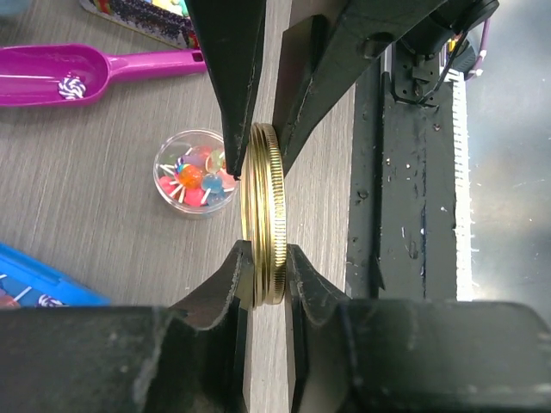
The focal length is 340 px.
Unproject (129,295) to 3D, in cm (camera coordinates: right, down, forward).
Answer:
(-14.8, 8.8, 33.8)

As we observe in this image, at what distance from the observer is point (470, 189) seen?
454mm

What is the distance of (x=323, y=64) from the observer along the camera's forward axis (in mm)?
91

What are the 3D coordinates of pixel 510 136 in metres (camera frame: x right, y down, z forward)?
(0.344, -0.105, 0.490)

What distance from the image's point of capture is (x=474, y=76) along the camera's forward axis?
497mm

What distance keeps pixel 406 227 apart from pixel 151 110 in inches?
13.23

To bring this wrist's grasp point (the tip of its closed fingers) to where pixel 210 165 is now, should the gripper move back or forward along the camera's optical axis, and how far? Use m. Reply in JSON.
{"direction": "forward", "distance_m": 0.191}

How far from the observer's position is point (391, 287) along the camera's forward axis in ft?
1.31

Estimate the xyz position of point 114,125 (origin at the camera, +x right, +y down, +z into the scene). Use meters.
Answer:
(-0.179, -0.092, 0.371)

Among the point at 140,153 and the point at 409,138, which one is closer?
the point at 140,153

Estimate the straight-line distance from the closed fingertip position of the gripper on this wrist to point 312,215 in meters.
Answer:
0.26

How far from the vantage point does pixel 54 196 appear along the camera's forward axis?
0.34 metres

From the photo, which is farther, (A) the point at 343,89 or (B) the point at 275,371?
(B) the point at 275,371

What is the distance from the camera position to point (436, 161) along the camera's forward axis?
450 millimetres

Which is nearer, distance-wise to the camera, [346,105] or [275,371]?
[275,371]

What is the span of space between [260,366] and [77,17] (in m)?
0.44

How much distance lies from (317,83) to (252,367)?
325 mm

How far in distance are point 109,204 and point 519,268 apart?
20.23 inches

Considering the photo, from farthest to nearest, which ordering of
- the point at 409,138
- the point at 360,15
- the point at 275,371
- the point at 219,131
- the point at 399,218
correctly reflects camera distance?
the point at 409,138, the point at 399,218, the point at 219,131, the point at 275,371, the point at 360,15

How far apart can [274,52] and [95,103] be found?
0.23 metres

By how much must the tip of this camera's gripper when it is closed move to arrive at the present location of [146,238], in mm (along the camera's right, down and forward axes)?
(-132, 14, 204)

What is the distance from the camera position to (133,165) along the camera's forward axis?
367 millimetres

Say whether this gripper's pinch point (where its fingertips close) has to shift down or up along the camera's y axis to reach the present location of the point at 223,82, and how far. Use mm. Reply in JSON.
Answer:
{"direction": "up", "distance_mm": 55}

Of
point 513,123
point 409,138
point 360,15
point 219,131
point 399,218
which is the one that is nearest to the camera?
point 360,15

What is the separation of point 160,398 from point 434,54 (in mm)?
547

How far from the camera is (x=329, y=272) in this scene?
389 mm

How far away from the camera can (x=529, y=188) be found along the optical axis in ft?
1.56
